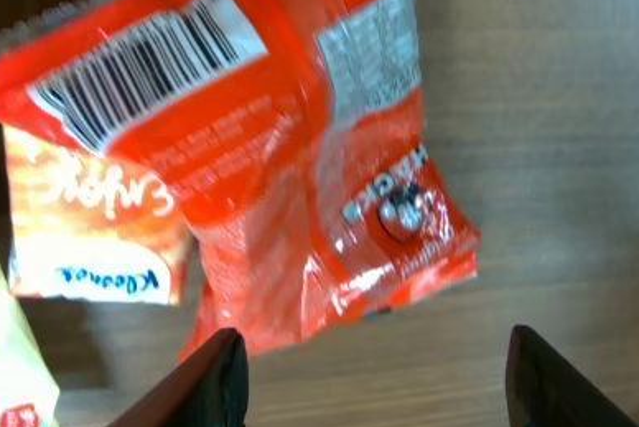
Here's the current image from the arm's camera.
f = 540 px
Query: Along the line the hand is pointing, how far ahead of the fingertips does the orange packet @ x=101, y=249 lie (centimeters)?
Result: ~5.7 cm.
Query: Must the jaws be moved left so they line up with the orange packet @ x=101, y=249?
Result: Yes.
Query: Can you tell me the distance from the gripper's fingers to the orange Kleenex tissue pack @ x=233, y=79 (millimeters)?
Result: ~60 mm.
